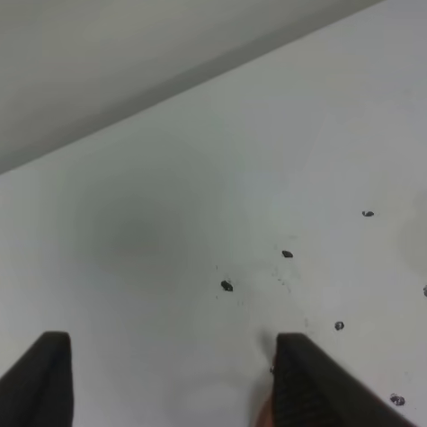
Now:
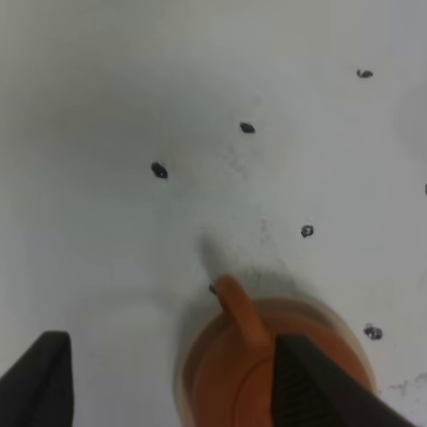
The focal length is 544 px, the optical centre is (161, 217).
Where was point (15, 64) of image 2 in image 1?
[126, 222]
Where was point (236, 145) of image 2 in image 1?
[280, 266]
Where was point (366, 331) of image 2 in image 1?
[392, 399]
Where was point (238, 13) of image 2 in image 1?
[273, 179]
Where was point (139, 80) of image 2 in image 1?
[209, 227]
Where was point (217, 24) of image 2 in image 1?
[259, 188]
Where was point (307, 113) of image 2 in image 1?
[329, 242]
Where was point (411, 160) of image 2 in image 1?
[410, 271]
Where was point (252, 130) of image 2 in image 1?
[290, 255]
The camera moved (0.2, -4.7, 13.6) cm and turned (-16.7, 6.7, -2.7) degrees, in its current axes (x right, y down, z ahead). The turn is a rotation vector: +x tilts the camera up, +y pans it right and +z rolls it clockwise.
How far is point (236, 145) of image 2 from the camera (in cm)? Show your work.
In image 1: (280, 266)
Lens distortion: small
With the camera's turn undone = (280, 266) rotated by (16.7, -6.7, 2.7) degrees = (217, 110)
Shift in y = 110 - 145 = -35 px
Pixels from centre = 110 - 217 = -107 px
Depth = (focal length · move down - pixels from centre · move ahead) / shift = (544 · (-4.7) - (-107) · 13.6) / (-35) = (-2556.8 - (-1455.2)) / (-35) = -1101.6 / (-35) = 31.5 cm
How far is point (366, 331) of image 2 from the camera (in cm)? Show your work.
In image 1: (392, 399)
Lens distortion: small
With the camera's turn undone = (392, 399) rotated by (16.7, -6.7, 2.7) degrees = (306, 238)
Shift in y = 238 - 331 = -93 px
Pixels from centre = 238 - 217 = 21 px
Depth = (focal length · move down - pixels from centre · move ahead) / shift = (544 · (-4.7) - 21 · 13.6) / (-93) = (-2556.8 - 285.6) / (-93) = -2842.4 / (-93) = 30.6 cm
